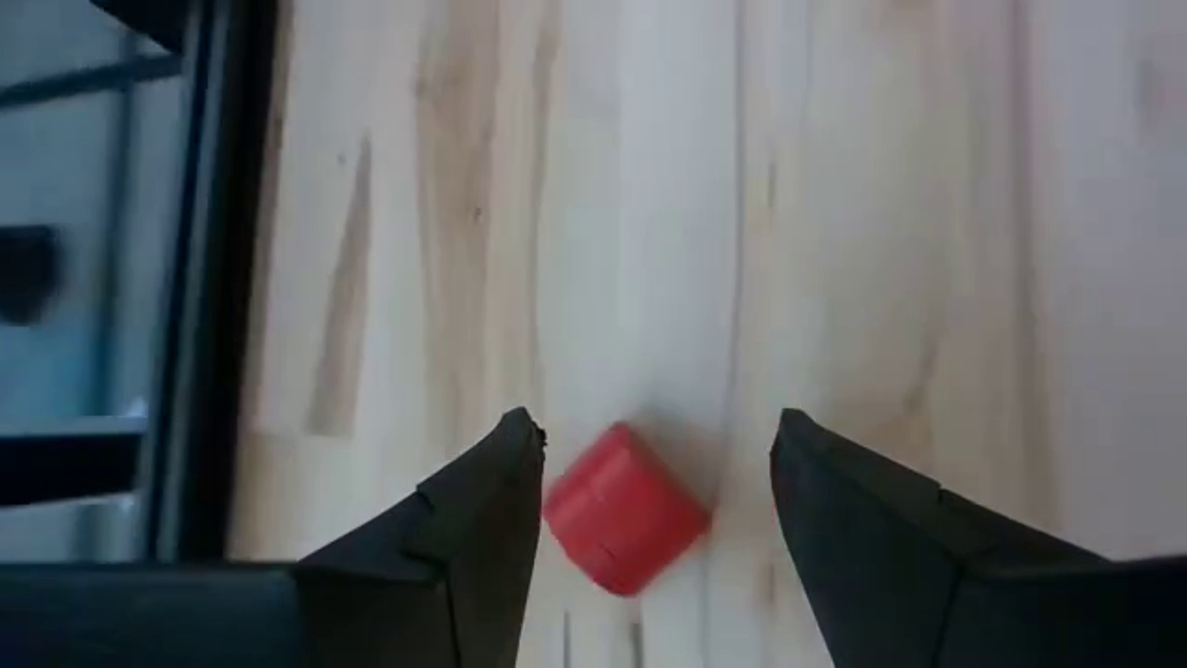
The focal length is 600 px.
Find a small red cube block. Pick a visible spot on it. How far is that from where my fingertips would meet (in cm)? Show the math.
Where the fingertips would meet: pixel (654, 445), depth: about 11.0 cm
Small red cube block: pixel (624, 507), depth: about 13.6 cm
Ahead = object depth - fingertip depth = 13.6 - 11.0 = 2.6 cm
Right of the fingertips: about -0.4 cm
Down from the fingertips: about 1.9 cm
Straight-line distance = sqrt(ahead^2 + right^2 + down^2) = sqrt(2.6^2 + (-0.4)^2 + 1.9^2) = 3.2 cm
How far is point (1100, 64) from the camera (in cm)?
13.2
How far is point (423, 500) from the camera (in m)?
0.07
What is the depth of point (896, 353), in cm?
14.0
